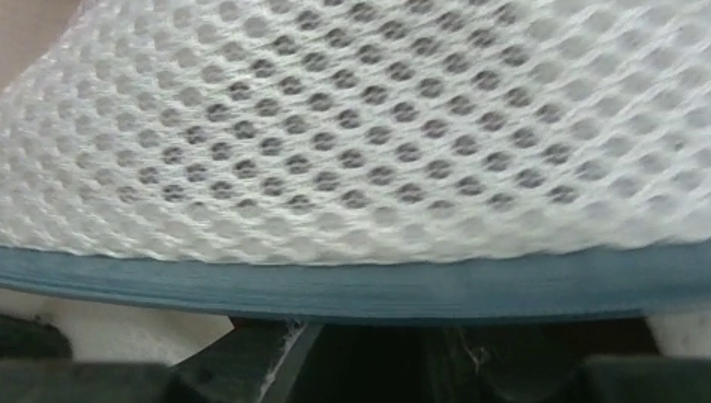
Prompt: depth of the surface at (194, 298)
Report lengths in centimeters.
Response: 8.8 centimeters

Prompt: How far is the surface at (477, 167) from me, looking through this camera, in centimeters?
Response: 7.8 centimeters

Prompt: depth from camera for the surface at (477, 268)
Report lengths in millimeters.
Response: 80 millimeters

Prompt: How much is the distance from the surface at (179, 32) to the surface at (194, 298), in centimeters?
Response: 3.5 centimeters

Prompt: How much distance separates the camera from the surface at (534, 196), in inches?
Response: 3.0 inches

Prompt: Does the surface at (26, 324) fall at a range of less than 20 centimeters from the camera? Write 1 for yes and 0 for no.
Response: 1

